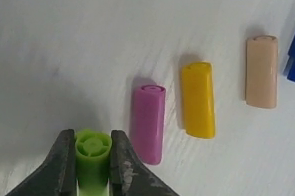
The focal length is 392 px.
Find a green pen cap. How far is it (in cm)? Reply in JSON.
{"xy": [94, 164], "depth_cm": 13.0}
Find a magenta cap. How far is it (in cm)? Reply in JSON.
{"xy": [148, 121], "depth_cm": 15.2}
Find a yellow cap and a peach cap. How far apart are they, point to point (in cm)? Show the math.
Yellow cap: pixel (197, 99), depth ≈ 15.7 cm
Peach cap: pixel (261, 71), depth ≈ 16.6 cm
Offset in the image plane ≈ 3.2 cm
Depth offset = 16.6 − 15.7 = 0.9 cm
Total distance = √(offset in the image plane² + depth offset²) = √(3.2² + 0.9²) = 3.3 cm
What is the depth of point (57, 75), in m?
0.140
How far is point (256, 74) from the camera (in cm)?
16.7
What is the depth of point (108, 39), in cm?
14.2
